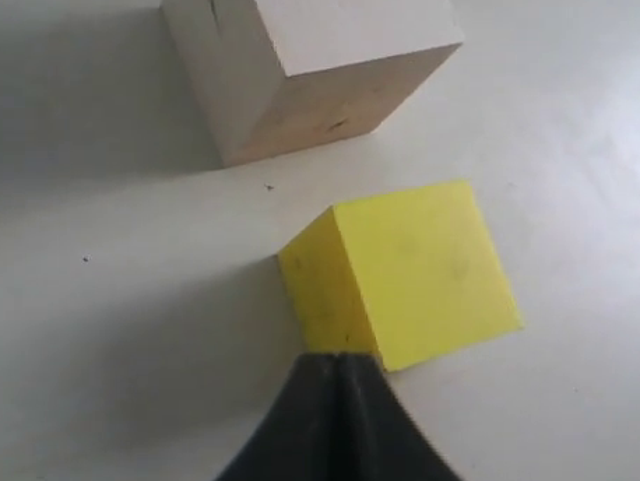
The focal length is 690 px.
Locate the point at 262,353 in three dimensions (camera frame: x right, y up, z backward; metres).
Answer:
(-0.023, -0.044, -0.274)

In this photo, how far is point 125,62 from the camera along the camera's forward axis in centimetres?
29.0

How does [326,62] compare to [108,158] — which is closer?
[326,62]

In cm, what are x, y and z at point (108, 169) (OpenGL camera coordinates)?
(-8.3, 2.8, -27.3)

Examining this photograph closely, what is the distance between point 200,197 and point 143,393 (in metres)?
0.081

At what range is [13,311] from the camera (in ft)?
0.804

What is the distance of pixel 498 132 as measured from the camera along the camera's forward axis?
35.8 cm

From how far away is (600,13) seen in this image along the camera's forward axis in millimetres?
420

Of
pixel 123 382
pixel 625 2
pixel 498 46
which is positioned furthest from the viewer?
pixel 625 2

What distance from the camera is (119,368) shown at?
0.828 ft

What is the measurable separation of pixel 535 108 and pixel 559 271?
0.305 feet

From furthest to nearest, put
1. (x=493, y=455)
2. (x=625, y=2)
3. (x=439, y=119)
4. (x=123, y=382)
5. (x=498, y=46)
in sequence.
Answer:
1. (x=625, y=2)
2. (x=498, y=46)
3. (x=439, y=119)
4. (x=493, y=455)
5. (x=123, y=382)

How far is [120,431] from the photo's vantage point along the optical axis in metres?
0.246

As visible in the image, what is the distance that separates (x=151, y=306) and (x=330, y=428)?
18.2cm

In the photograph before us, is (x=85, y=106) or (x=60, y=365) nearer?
(x=60, y=365)

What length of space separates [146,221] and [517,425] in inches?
7.23

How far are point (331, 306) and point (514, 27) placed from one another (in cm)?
22.7

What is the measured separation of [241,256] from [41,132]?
0.090 metres

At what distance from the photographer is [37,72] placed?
27.5 centimetres

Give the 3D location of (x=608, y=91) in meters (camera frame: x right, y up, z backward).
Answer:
(0.169, 0.087, -0.400)

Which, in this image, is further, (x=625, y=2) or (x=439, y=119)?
(x=625, y=2)

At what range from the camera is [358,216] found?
0.237 meters

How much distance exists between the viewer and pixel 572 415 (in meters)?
0.320
